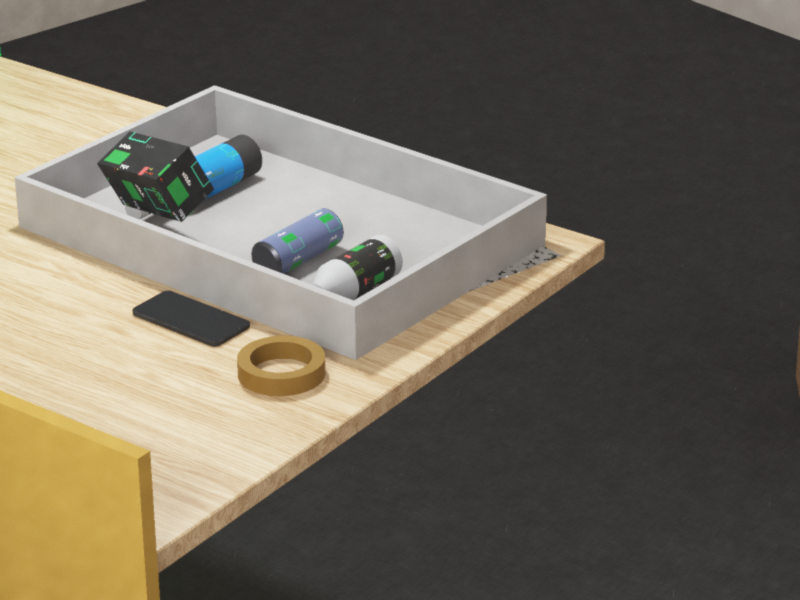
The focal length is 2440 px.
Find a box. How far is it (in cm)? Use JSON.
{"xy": [155, 176], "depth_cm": 317.1}
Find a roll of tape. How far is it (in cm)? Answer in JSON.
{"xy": [281, 379], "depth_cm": 292.2}
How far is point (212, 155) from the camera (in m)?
3.395
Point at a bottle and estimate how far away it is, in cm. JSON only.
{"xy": [361, 268], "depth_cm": 311.3}
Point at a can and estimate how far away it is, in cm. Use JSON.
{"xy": [299, 241], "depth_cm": 319.3}
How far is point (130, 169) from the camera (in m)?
3.209
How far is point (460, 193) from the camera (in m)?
3.332
